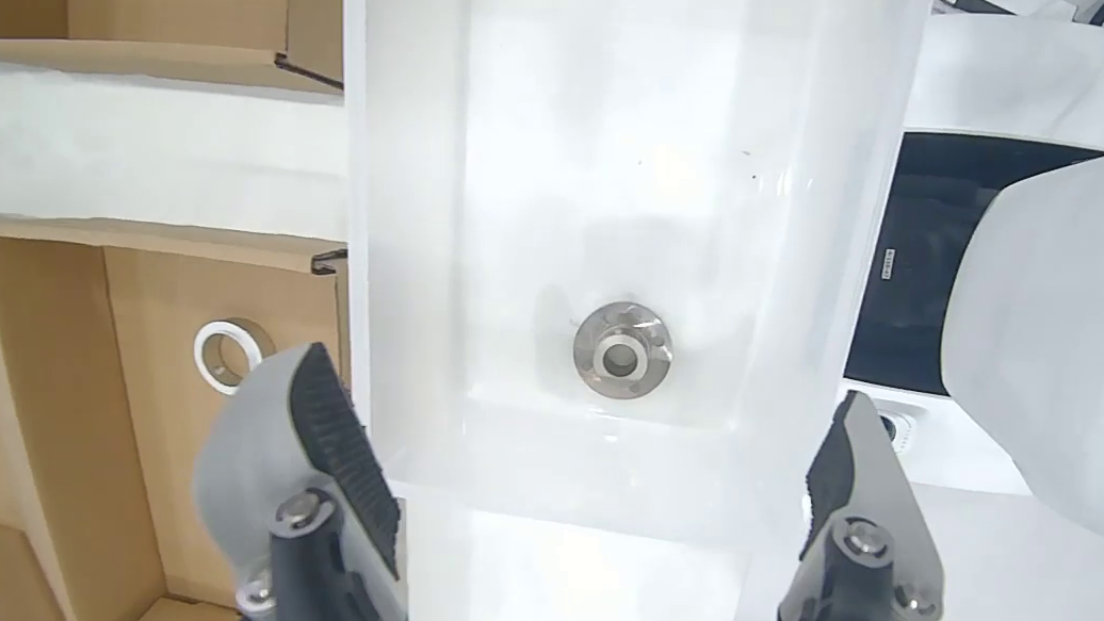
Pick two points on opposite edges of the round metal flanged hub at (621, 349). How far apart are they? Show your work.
Physical span ~ 5.4 cm
Opposite edges: (588, 316), (657, 385)
Apparent span = sqrt((657 - 588)**2 + (385 - 316)**2) = 98 px
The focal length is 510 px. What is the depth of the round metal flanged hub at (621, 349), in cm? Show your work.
Distance = focal length * physical span / apparent span = 510 * 5.4 / 98 = 28.1 cm
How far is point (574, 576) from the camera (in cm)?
34.4
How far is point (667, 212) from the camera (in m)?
0.269
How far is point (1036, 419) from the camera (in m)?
0.252
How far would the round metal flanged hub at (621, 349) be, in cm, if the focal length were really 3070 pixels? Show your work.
Distance = focal length * physical span / apparent span = 3070 * 5.4 / 98 = 169.2 cm
